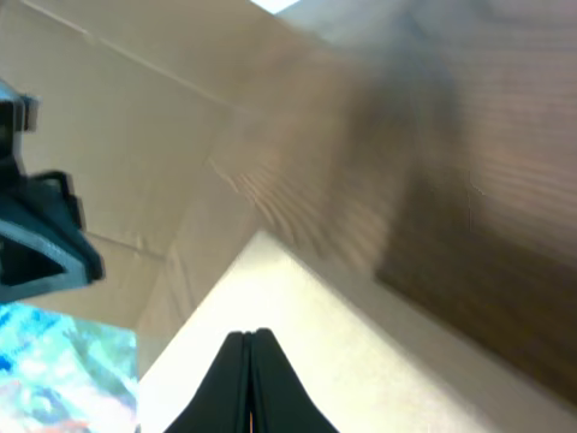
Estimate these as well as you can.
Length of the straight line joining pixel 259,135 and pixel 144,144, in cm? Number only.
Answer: 33.9
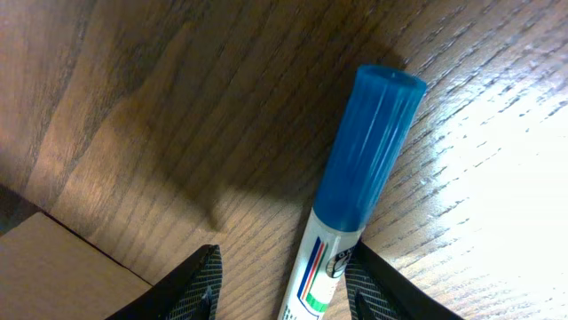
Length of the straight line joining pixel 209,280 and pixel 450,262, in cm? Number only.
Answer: 7.3
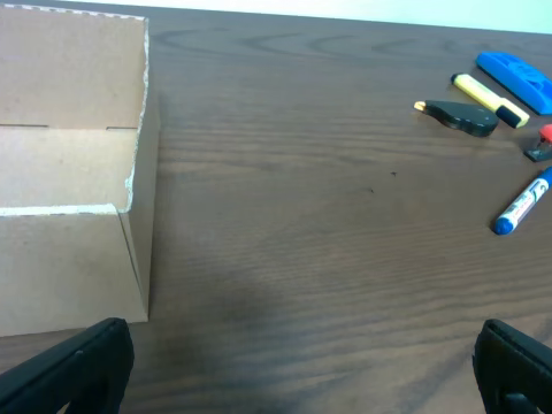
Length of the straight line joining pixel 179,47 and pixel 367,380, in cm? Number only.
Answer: 42.0
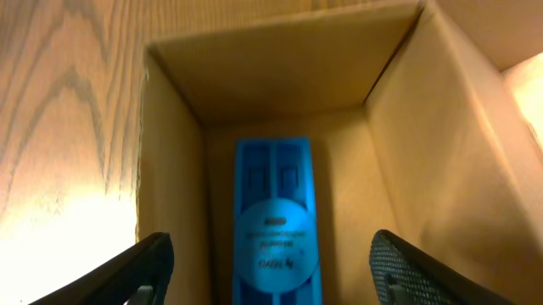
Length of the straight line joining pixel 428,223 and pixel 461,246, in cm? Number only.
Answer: 2.5
